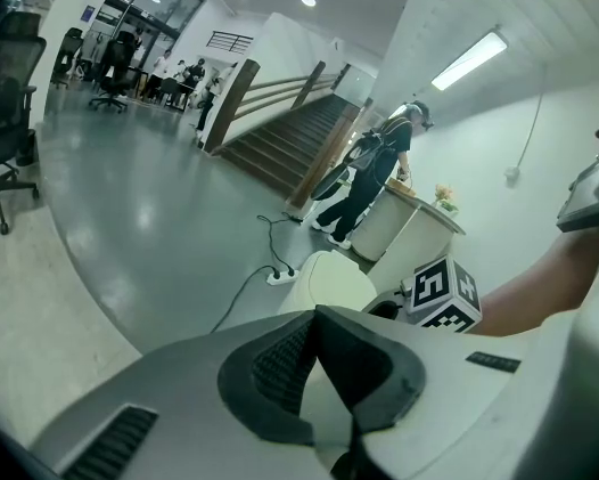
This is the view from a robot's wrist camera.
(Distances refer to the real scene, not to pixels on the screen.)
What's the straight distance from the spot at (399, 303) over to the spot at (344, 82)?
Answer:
It comes to 6864 millimeters.
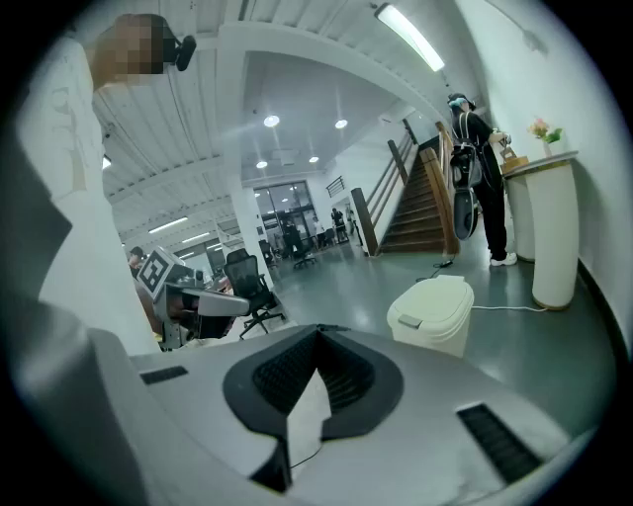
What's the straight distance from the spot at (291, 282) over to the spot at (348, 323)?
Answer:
It comes to 1863 millimeters.
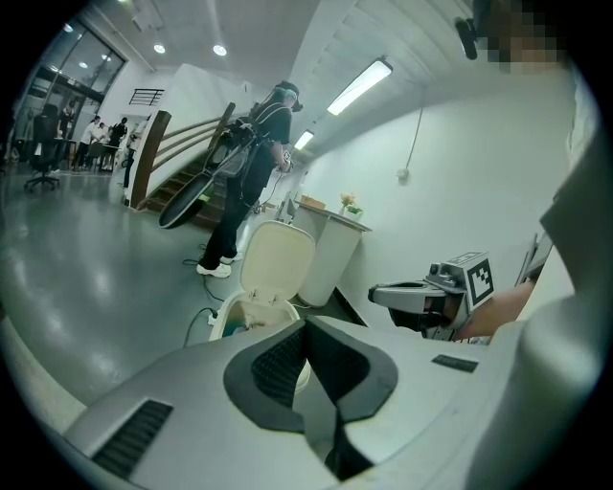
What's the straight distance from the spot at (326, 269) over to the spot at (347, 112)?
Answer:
It comes to 2881 millimeters.
